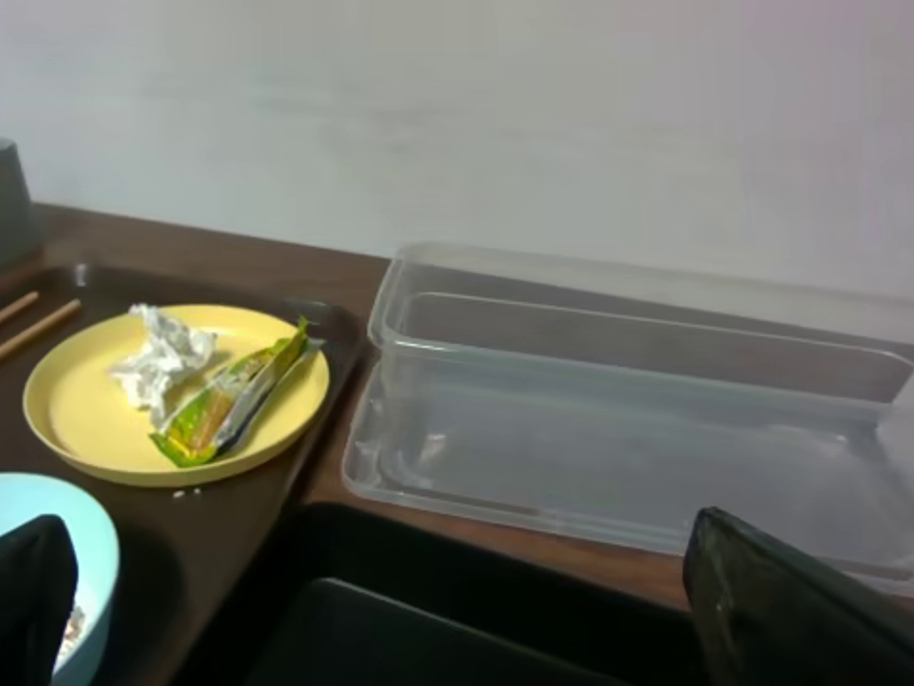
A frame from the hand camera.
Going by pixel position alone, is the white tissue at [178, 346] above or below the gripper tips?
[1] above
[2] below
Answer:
1
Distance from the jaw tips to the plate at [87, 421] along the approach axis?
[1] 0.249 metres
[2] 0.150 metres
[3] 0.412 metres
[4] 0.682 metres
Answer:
1
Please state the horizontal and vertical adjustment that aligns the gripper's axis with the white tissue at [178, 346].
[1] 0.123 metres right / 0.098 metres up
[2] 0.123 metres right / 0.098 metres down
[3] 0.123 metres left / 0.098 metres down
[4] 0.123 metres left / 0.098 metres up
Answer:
3
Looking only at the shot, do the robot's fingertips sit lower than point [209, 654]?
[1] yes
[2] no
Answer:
2
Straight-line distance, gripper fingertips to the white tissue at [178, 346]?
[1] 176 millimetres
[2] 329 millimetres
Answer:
2
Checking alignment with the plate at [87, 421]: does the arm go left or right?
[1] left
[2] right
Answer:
1
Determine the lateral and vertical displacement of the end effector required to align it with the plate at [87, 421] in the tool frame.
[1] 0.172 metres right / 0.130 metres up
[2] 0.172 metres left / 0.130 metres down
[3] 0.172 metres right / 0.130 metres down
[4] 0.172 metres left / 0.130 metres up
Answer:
2
